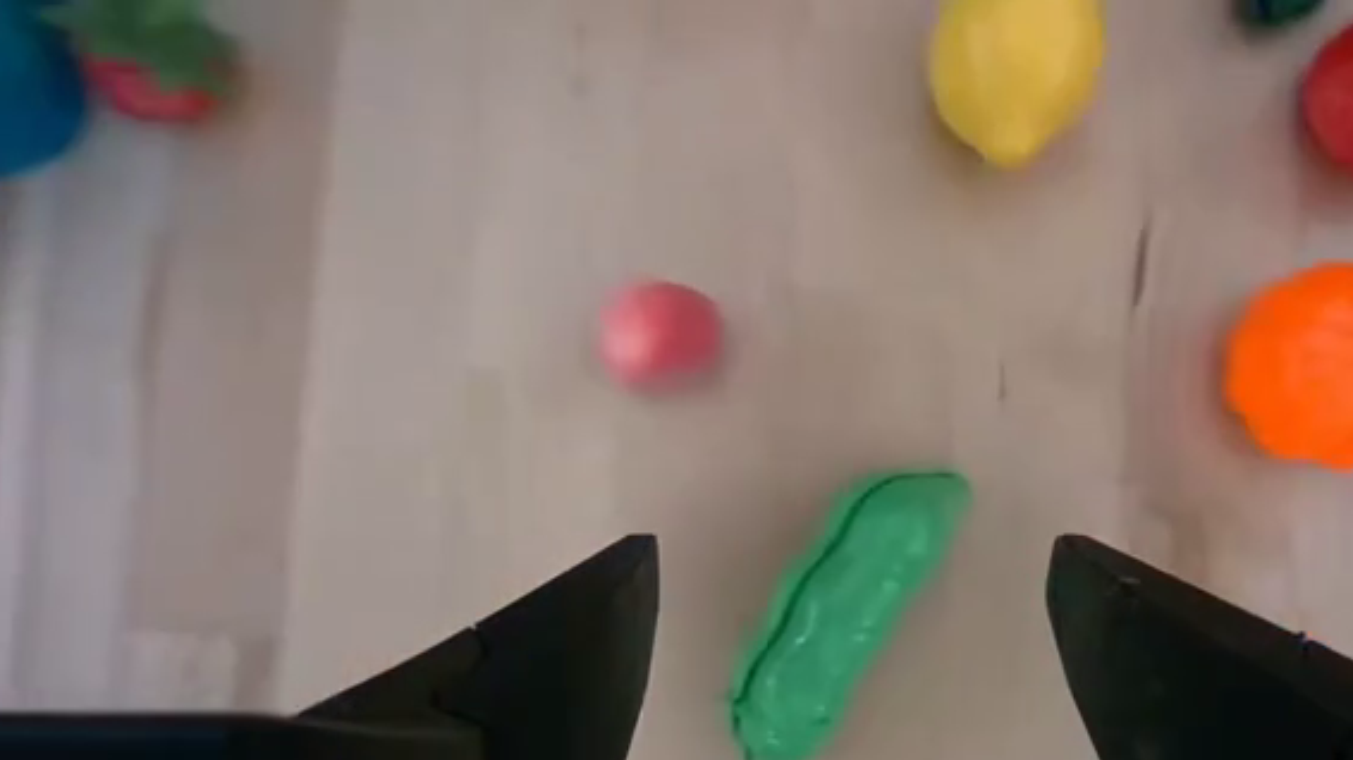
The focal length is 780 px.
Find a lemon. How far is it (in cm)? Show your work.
Location: (1014, 51)
Edges: (931, 83), (1096, 83)
Size in the image = 1096 - 931 = 165 px
True size ≈ 4.1 cm
Distance = focal length * true size / size in the image = 780 * 4.1 / 165 = 19.4 cm
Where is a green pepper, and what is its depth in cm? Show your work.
Location: (849, 584)
Edges: (743, 759), (919, 474)
Size in the image = sqrt((919 - 743)^2 + (759 - 474)^2) = 335 px
True size ≈ 8.3 cm
Distance = focal length * true size / size in the image = 780 * 8.3 / 335 = 19.3 cm
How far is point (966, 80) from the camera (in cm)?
19.2
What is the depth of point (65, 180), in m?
0.22
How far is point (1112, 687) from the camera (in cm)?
8.6
